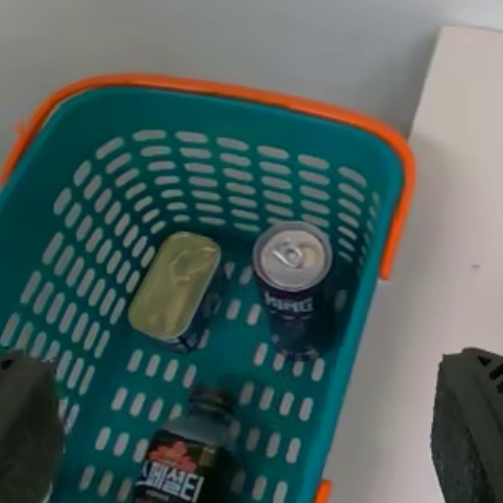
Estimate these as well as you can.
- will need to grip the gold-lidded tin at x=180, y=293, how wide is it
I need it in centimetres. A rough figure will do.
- 7 centimeters
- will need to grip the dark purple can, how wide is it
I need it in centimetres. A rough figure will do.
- 5 centimeters
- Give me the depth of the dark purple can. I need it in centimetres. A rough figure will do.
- 45 centimeters
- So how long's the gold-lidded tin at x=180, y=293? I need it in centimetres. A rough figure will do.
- 10 centimeters
